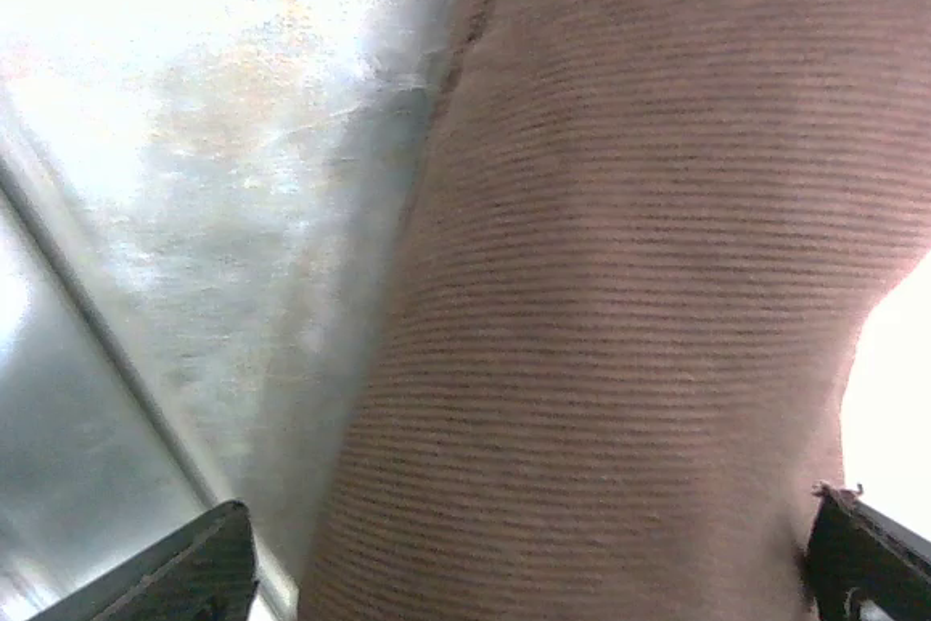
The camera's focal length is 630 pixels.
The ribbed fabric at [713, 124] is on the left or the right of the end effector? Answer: right
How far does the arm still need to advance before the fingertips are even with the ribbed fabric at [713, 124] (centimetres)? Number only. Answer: 1.4
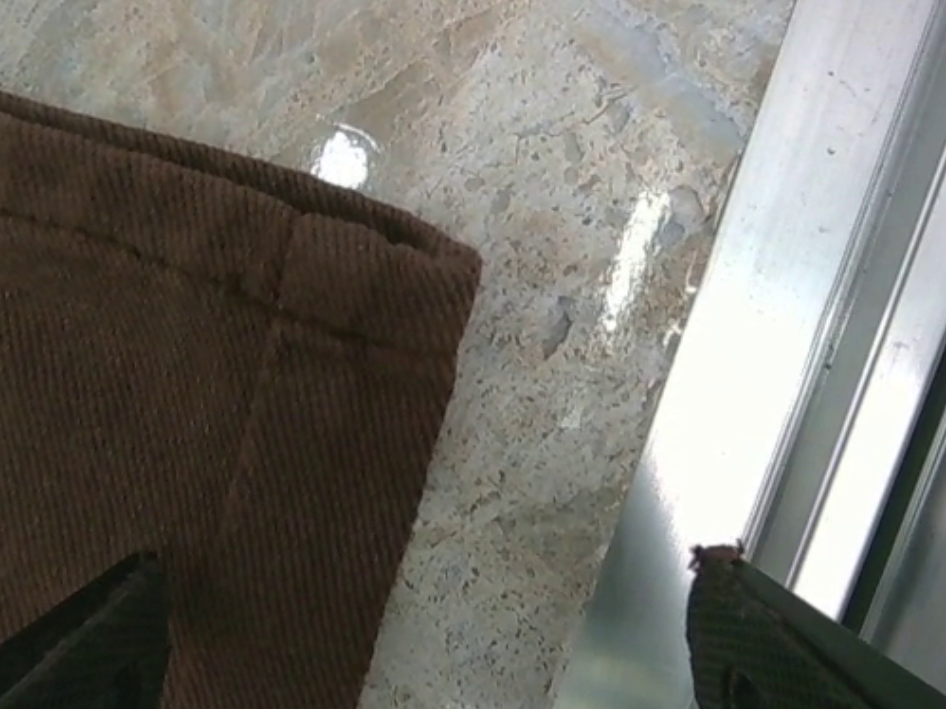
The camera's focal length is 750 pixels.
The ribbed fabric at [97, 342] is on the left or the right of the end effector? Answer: left
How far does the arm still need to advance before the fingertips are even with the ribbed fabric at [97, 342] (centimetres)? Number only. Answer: 1.7
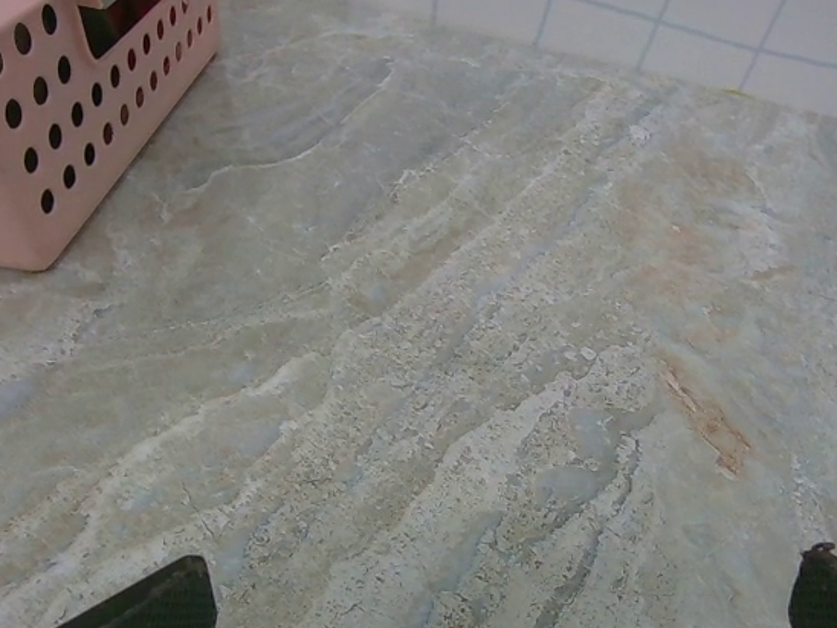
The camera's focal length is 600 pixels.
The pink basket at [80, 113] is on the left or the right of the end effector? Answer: left
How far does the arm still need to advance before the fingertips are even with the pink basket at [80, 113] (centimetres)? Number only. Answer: 15.8
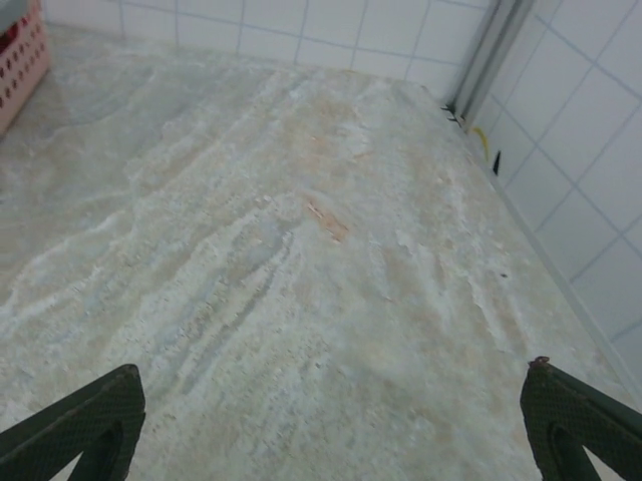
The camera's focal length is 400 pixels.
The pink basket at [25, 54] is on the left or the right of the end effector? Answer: left
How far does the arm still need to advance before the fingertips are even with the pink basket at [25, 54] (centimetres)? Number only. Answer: 28.8
